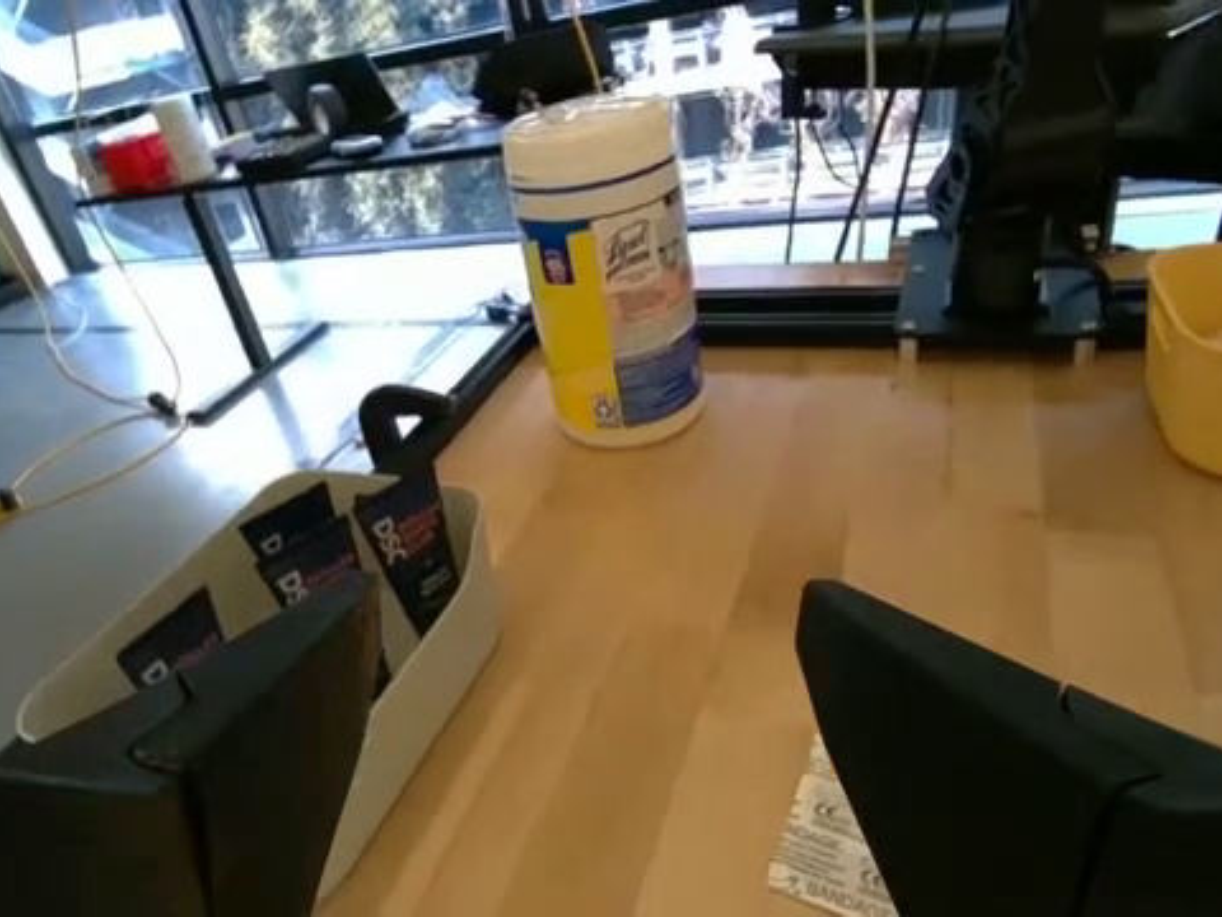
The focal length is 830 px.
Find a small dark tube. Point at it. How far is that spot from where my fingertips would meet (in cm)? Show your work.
Where the fingertips would meet: pixel (587, 610), depth ~ 11.0 cm
Small dark tube: pixel (286, 523), depth ~ 39.3 cm
Forward = object depth - fingertip depth = 39.3 - 11.0 = 28.3 cm
Right of the fingertips ~ -11.7 cm
Down from the fingertips ~ 0.8 cm
Straight-line distance = sqrt(forward**2 + right**2 + down**2) = sqrt(28.3**2 + (-11.7)**2 + 0.8**2) = 30.6 cm
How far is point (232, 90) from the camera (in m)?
3.87
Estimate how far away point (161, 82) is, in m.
3.98
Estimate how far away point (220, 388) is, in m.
3.00
